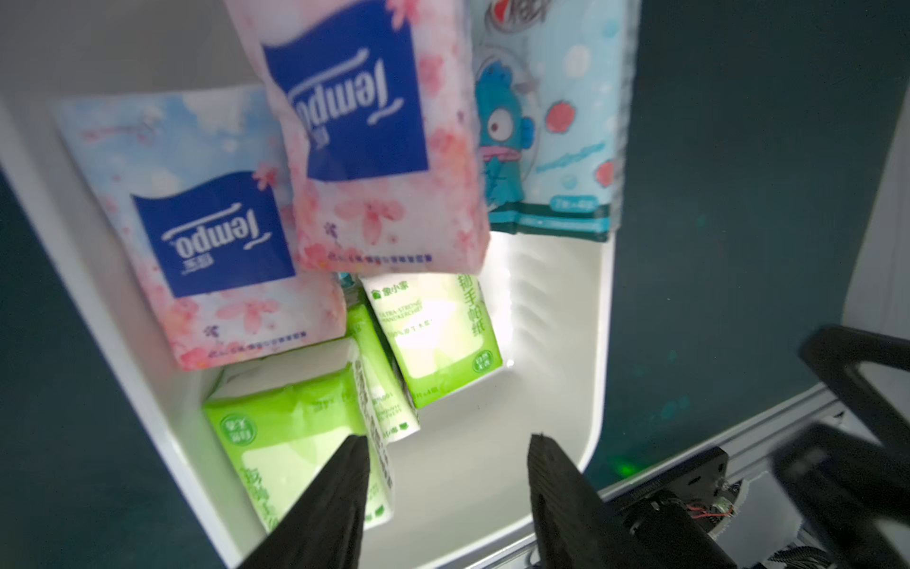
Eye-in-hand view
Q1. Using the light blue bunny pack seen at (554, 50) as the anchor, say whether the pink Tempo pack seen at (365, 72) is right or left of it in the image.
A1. left

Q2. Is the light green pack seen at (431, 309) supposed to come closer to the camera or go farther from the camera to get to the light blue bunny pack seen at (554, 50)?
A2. closer

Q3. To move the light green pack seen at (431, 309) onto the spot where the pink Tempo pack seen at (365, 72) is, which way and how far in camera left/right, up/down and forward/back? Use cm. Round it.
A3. left 1, up 5, back 7

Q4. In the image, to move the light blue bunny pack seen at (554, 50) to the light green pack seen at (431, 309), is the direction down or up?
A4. down

